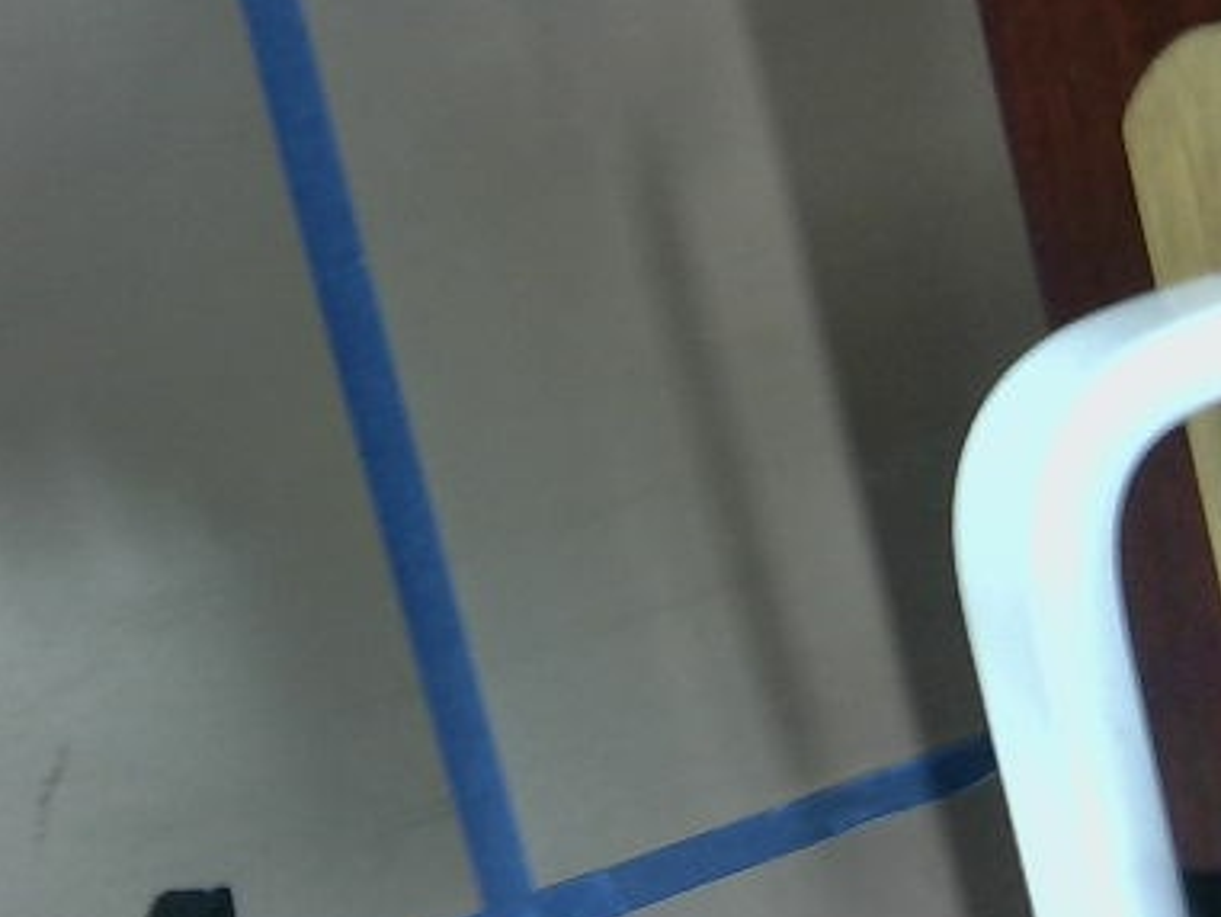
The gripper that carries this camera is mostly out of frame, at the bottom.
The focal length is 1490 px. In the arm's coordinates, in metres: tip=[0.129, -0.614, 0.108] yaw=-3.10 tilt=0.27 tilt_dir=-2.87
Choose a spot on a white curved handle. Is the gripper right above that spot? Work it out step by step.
White curved handle: pixel (1059, 440)
Where the gripper would land: (479, 674)
Offset right in the picture ≈ 0.024 m
Offset up in the picture ≈ 0.053 m
Picture right, in the arm's axes = (cos(yaw), sin(yaw)) = (cos(-3.10), sin(-3.10)) = (-0.999, -0.042)
Picture up, in the arm's axes = (-sin(yaw), cos(yaw)) = (0.042, -0.999)
Move = offset right × picture right + offset up × picture up = 0.024 × (-0.999, -0.042) + 0.053 × (0.042, -0.999) = (-0.022, -0.054) m
Target = tip + move = (0.129, -0.614) + (-0.022, -0.054) = (0.107, -0.668) m
Length of the move = √((-0.022)² + (-0.054)²) = 0.058 m
Lined up (within 0.02 m)? 0.058 ≥ 0.02, so no
